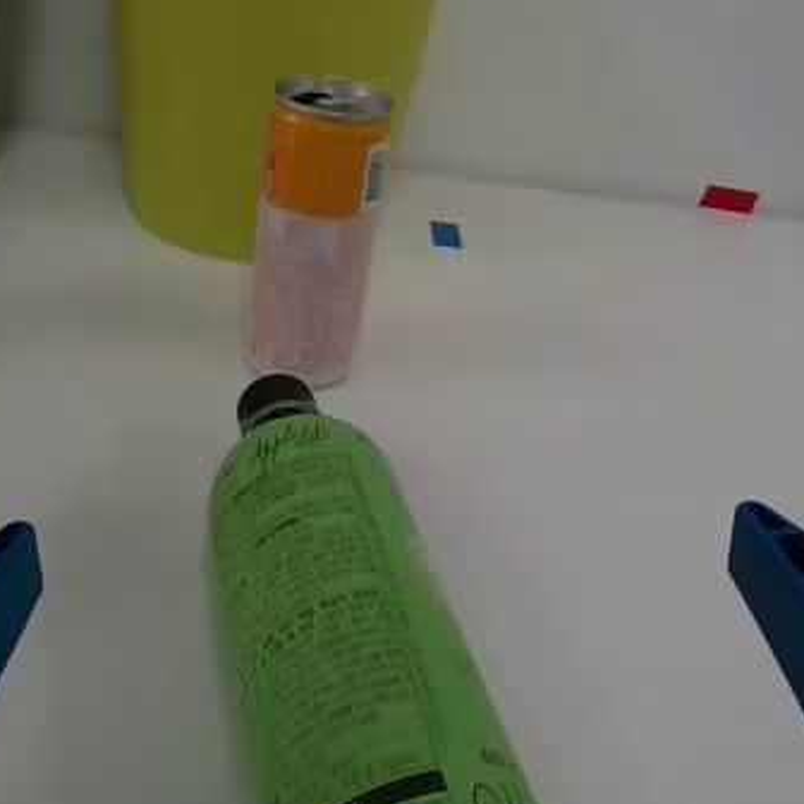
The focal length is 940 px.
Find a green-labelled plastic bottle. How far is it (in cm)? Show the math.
Position in the image: (364, 695)
Edge pixels: (239, 732), (483, 684)
Span in pixels = √((483 - 239)² + (732 - 684)²) = 249 px
Physical span ≈ 6.3 cm
Distance = focal length × physical span / span in pixels = 940 × 6.3 / 249 = 23.8 cm
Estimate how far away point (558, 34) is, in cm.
66.3
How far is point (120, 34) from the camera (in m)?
0.52
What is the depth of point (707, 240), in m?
0.68
